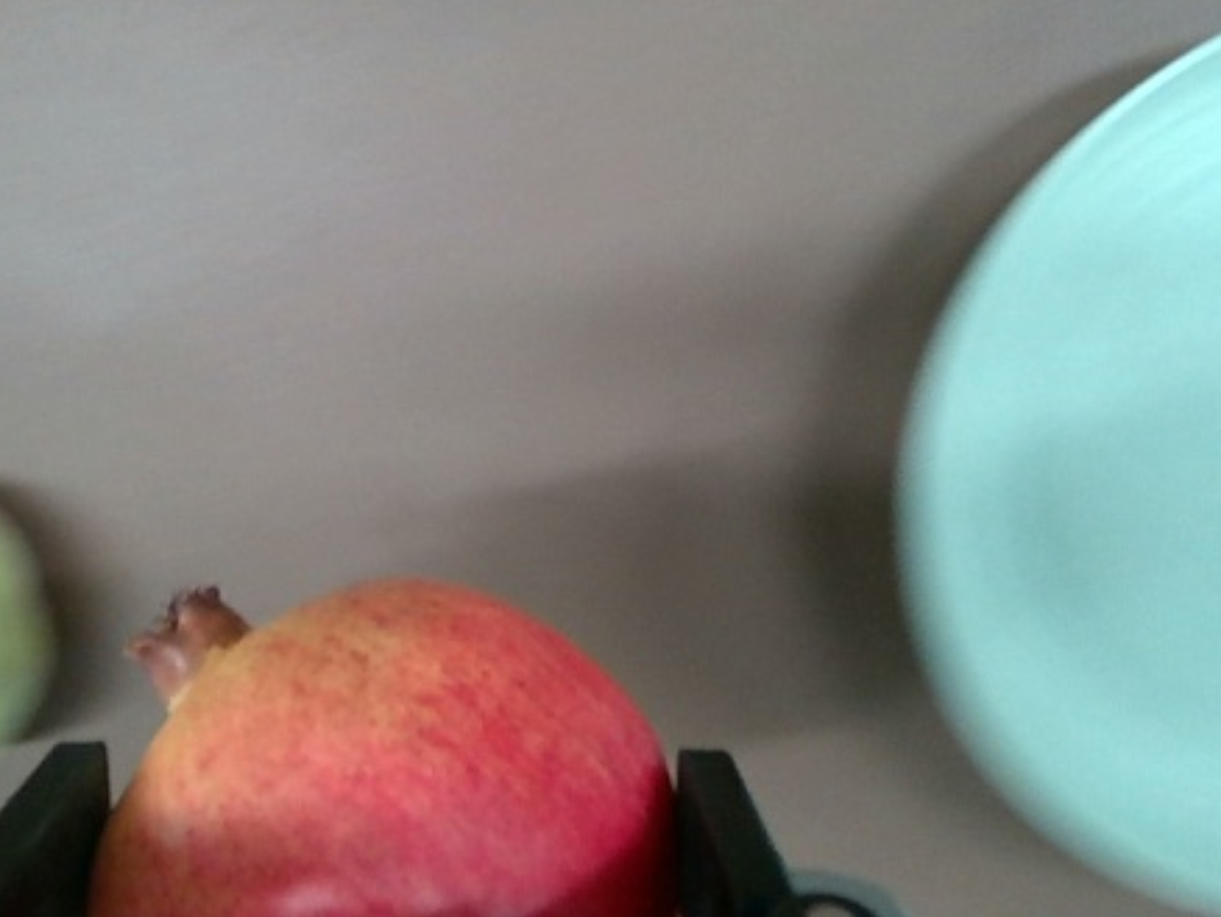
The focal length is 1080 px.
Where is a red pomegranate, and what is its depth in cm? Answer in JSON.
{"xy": [388, 831], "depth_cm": 12.0}
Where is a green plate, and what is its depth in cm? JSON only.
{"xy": [1130, 455], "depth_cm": 26.7}
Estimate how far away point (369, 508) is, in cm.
29.4
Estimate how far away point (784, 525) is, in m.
0.285
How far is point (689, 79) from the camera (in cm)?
27.0
